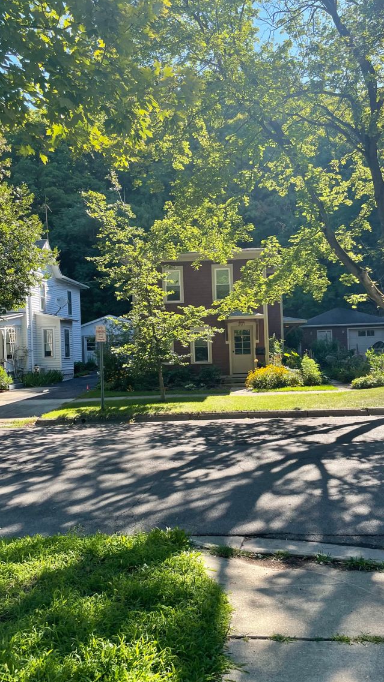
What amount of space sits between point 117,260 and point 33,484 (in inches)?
406

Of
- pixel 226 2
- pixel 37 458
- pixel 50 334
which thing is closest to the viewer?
pixel 37 458

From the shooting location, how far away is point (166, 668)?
2495mm

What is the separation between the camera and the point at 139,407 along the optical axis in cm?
1515

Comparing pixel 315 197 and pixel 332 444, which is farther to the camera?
pixel 315 197

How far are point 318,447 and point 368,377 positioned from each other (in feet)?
35.6

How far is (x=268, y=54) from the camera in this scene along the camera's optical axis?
13.3 metres

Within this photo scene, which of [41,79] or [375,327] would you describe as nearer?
[41,79]

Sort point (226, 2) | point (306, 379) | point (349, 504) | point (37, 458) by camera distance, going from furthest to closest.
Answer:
point (306, 379)
point (226, 2)
point (37, 458)
point (349, 504)

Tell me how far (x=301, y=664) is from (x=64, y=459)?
6.46 meters

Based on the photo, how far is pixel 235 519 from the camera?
5.33m

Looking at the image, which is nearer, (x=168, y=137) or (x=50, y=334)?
(x=168, y=137)

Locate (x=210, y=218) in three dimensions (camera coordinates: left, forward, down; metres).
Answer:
(-0.59, 15.73, -3.89)

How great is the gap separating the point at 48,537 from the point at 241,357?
68.3ft

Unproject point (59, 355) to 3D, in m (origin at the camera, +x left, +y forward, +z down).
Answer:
(8.16, 30.59, 0.89)

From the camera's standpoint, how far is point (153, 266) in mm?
16332

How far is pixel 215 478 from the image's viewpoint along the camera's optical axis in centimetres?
686

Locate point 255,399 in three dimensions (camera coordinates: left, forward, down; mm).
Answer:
(-2058, 16061, 1903)

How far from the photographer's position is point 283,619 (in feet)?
10.5

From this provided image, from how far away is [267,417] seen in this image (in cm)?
1361

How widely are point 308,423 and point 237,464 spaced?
4.67 m

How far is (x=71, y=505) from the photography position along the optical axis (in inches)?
232

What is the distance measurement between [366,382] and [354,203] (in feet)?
92.8
